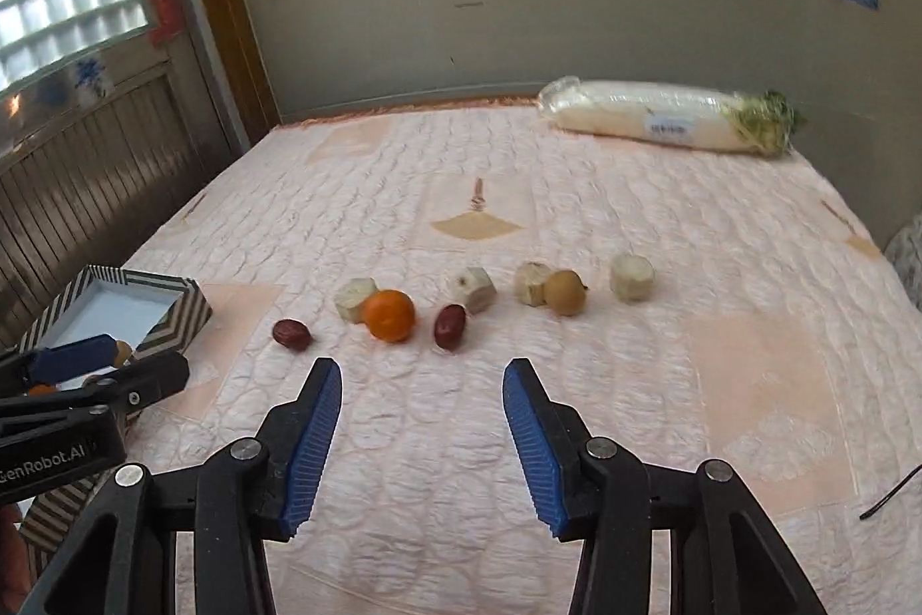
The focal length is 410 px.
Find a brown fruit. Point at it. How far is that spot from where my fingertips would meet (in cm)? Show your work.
Where the fingertips would meet: at (418, 378), depth ≈ 12.9 cm
Brown fruit: at (451, 320), depth ≈ 23.7 cm
Ahead = object depth − fingertip depth = 23.7 − 12.9 = 10.8 cm
Right of the fingertips ≈ 2.0 cm
Down from the fingertips ≈ -0.5 cm
Total distance = √(ahead² + right² + down²) = √(10.8² + 2.0² + (-0.5)²) = 11.0 cm
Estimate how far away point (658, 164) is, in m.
0.362
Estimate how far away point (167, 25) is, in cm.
56.9
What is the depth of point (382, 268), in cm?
31.6
